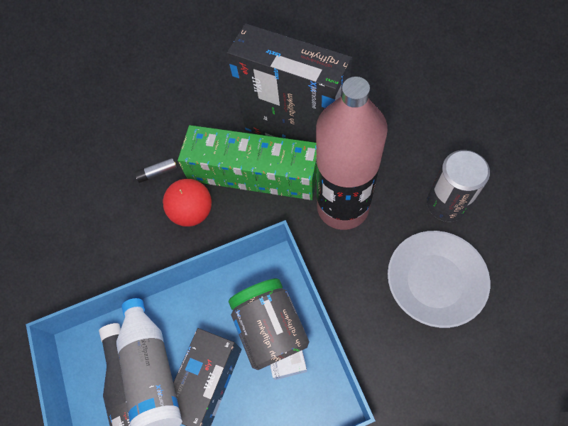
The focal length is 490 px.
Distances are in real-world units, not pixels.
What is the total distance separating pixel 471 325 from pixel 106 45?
86.0cm

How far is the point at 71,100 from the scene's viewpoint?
94.9cm

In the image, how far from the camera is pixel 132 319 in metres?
0.670

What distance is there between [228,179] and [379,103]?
0.315 metres

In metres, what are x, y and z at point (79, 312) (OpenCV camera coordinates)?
(-0.301, 0.146, 0.725)

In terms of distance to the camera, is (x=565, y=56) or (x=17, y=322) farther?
(x=565, y=56)

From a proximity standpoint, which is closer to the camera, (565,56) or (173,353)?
(173,353)

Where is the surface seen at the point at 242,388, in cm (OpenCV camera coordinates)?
(-6.0, 25.4, 71.4)

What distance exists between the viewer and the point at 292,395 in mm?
706

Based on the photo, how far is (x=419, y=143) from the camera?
861 millimetres

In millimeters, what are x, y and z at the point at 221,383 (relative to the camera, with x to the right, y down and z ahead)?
(-86, 232, 671)

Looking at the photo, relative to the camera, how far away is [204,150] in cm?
79.7

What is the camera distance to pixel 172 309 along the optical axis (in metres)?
0.767

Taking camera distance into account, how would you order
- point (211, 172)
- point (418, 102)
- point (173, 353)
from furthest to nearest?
point (418, 102) → point (211, 172) → point (173, 353)

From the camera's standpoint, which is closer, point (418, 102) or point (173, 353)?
point (173, 353)

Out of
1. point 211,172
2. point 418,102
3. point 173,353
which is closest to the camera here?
point 173,353

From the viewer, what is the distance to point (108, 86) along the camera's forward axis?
95.6cm

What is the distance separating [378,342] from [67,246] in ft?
1.742

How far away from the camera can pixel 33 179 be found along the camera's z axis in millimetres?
883

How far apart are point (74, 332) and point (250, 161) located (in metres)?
0.382

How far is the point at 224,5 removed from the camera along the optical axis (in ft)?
3.356

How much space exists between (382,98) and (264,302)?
47.1cm

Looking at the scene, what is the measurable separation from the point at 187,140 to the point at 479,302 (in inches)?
20.41
